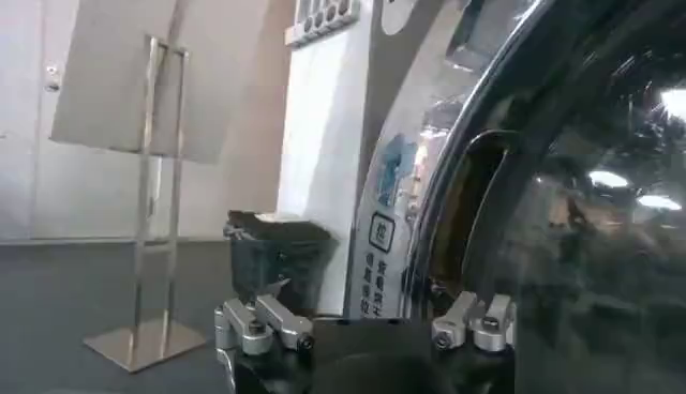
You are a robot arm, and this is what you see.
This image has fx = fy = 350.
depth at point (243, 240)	145.7 centimetres
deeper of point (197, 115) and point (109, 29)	Point (197, 115)
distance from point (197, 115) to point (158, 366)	88.5 centimetres
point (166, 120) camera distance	124.0 centimetres
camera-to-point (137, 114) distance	115.8 centimetres
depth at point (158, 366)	107.1 centimetres
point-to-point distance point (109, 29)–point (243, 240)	84.6 centimetres
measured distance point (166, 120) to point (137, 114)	9.9 centimetres
